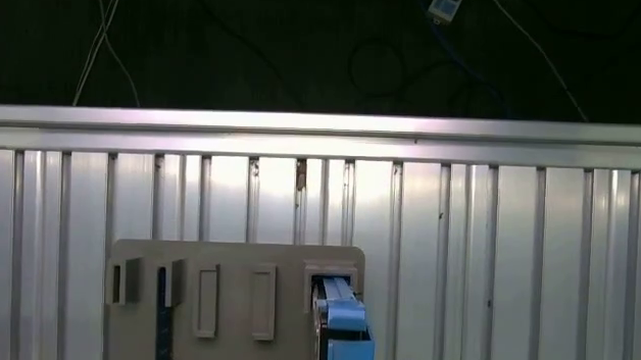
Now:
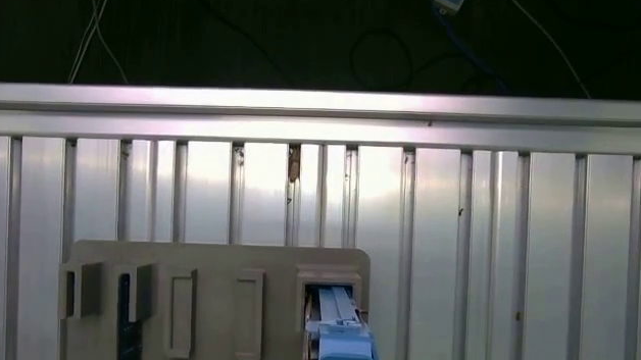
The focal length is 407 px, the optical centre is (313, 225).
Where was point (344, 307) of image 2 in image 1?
[344, 291]
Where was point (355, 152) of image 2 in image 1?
[352, 165]
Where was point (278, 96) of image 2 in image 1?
[287, 118]
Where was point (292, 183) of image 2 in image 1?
[299, 191]
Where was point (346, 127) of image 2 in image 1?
[345, 145]
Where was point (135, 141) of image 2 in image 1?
[166, 155]
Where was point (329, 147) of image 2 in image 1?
[330, 161]
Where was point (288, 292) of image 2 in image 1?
[296, 282]
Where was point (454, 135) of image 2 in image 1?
[436, 151]
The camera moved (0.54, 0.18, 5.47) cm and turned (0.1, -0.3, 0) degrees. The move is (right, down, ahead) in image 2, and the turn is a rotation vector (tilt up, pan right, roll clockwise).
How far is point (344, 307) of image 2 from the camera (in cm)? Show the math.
Same point in image 1: (344, 291)
Lens distortion: small
Without the rotation = (344, 291) rotated by (-0.1, 0.3, 0) degrees = (346, 292)
Shift in y = 292 - 307 = -15 px
Pixels from centre = 292 - 225 = 67 px
Depth = (focal length * move down - pixels from centre * move ahead) / shift = (407 * 0.18 - 67 * 5.47) / (-15) = (73.26 - 366.49) / (-15) = -293.23 / (-15) = 19.5 cm
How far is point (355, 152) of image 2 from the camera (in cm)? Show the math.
Same point in image 1: (352, 165)
Lens distortion: small
Without the rotation = (352, 165) rotated by (-0.1, 0.3, 0) degrees = (354, 166)
Shift in y = 166 - 152 = 14 px
Pixels from centre = 166 - 225 = -59 px
Depth = (focal length * move down - pixels from centre * move ahead) / shift = (407 * 0.18 - (-59) * 5.47) / 14 = (73.26 - (-322.73)) / 14 = 395.99 / 14 = 28.3 cm
